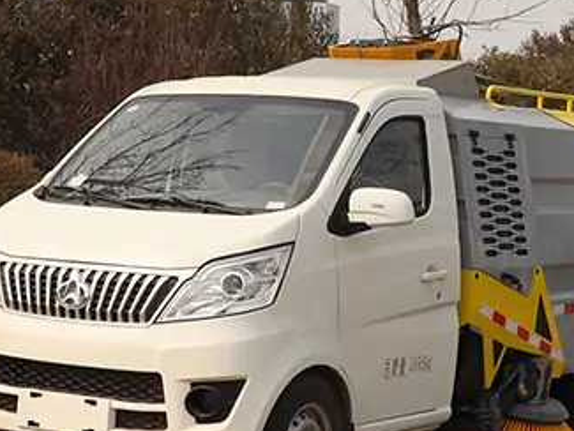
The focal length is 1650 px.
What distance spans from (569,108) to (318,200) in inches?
192

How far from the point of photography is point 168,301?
7787mm

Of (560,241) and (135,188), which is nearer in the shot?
(135,188)

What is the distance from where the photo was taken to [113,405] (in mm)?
7793

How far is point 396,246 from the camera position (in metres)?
8.89

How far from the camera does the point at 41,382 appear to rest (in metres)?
8.02

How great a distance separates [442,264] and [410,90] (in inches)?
40.3

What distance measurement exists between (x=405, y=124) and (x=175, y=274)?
2113mm

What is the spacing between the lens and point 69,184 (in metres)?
9.05

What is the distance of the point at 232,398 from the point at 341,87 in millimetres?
2276

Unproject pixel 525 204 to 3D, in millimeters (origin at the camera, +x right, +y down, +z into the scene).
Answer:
(1521, -72, 10594)

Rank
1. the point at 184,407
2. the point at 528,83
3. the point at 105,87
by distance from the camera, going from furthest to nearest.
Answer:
the point at 528,83 → the point at 105,87 → the point at 184,407

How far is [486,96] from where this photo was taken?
1105 cm

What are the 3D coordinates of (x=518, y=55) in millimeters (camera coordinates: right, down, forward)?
(5738, -3961, 41344)

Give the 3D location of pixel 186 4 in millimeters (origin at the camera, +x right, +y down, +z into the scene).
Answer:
(-1603, -3352, 26356)

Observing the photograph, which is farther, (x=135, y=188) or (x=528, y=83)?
(x=528, y=83)

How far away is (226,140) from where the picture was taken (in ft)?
29.6

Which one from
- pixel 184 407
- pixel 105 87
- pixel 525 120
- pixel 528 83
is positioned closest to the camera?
pixel 184 407

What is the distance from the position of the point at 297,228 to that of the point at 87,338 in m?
1.18

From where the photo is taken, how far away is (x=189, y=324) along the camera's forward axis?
7.75 meters

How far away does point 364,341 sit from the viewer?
28.3 ft

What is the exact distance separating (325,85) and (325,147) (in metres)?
0.70

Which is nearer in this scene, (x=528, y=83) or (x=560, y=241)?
(x=560, y=241)
